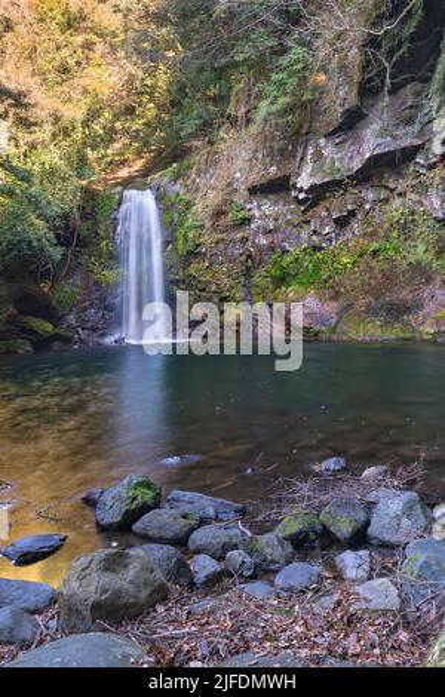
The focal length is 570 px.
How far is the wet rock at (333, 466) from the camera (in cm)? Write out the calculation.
Edges: (320, 469), (346, 461)
True span ≈ 26.1 cm
Span in the image = √((346 − 320)² + (469 − 461)²) = 27 px
Depth = focal length × true span ÷ span in the image = 570 × 26.1 ÷ 27 = 551.0 cm
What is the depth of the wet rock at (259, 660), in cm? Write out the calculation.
Edges: (222, 662), (308, 662)
True span ≈ 34.5 cm
Span in the image = 308 − 222 = 86 px
Depth = focal length × true span ÷ span in the image = 570 × 34.5 ÷ 86 = 228.7 cm
